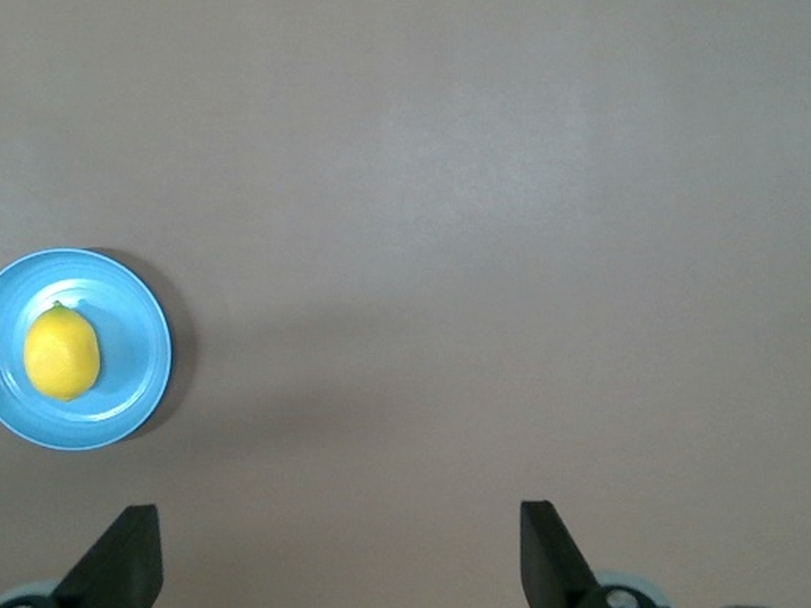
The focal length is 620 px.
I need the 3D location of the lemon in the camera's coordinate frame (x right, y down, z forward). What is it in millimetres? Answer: (-293, 54, 552)
